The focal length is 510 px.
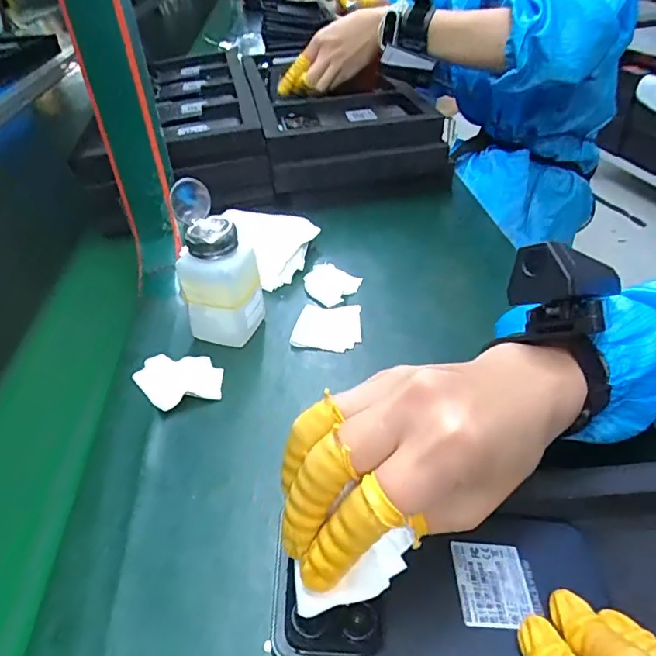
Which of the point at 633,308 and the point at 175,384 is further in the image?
the point at 175,384

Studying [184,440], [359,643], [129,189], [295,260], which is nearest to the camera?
[359,643]

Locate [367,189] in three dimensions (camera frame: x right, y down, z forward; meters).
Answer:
(0.047, -0.167, 0.622)

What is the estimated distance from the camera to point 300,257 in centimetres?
52.7

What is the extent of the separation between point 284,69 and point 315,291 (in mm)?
387

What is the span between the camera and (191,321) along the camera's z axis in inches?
17.71

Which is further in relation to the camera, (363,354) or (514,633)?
(363,354)

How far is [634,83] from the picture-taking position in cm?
164.9

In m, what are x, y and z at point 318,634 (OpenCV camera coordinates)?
(-0.004, 0.133, 0.223)

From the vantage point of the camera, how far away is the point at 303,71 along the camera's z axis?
2.201 ft

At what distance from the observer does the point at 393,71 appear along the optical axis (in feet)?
2.097

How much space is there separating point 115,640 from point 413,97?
64.8 centimetres

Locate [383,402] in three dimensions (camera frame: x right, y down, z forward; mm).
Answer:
(22, 30, 206)

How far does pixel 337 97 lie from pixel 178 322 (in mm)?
413

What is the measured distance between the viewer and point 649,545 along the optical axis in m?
0.281

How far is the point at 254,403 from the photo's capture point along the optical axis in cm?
39.6

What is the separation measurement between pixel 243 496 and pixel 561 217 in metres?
0.731

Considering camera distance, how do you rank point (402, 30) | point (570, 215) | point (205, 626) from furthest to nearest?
point (570, 215)
point (402, 30)
point (205, 626)

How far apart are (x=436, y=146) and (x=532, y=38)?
0.468 feet

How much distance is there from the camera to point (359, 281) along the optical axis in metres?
0.506

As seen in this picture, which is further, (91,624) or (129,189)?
(129,189)

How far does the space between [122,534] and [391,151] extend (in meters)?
0.486

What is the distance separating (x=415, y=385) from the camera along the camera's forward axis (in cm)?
20.3
